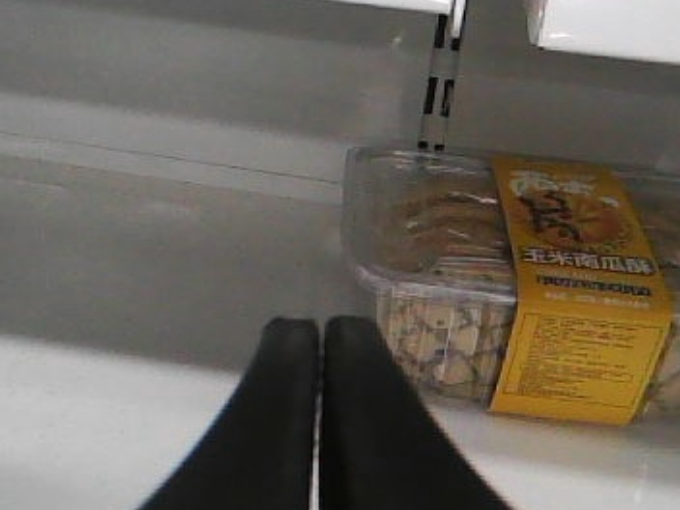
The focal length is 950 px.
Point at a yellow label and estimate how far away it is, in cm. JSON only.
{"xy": [592, 323], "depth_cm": 46.0}
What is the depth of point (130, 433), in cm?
47.6
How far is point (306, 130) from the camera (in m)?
0.682
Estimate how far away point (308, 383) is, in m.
0.097
